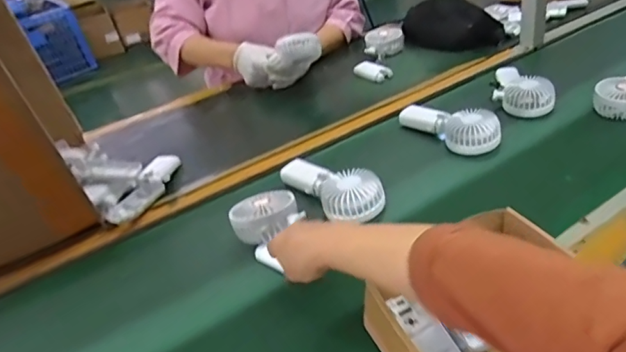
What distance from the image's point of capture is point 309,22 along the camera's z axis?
1170mm

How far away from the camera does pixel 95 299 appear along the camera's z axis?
2.210 feet

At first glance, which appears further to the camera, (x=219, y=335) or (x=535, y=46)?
(x=535, y=46)

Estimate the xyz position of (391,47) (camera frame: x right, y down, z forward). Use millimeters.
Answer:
(186, -298, 1097)

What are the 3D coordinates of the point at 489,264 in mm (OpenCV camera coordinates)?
(114, 57, 294)

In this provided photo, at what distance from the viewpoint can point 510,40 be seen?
1.004 meters

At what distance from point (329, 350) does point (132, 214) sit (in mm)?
348

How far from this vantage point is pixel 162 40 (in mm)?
1137

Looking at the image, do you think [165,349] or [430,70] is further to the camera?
[430,70]

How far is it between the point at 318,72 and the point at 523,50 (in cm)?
44.7

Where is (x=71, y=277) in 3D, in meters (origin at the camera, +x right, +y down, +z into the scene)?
(-0.318, 0.137, 0.692)

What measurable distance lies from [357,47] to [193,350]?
82.8 cm

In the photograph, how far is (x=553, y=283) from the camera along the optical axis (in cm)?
26.6

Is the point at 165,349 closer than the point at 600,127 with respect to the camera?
Yes

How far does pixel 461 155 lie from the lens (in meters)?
0.745

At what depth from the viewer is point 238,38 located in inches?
45.57

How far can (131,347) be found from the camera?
25.66 inches

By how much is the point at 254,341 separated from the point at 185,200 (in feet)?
0.786

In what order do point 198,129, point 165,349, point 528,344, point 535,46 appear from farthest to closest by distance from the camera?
point 198,129
point 535,46
point 165,349
point 528,344

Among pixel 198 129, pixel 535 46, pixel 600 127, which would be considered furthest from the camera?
pixel 198 129

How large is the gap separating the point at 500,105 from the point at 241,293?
53.6cm

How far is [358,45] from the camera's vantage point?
1215mm

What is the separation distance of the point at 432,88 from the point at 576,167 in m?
0.304
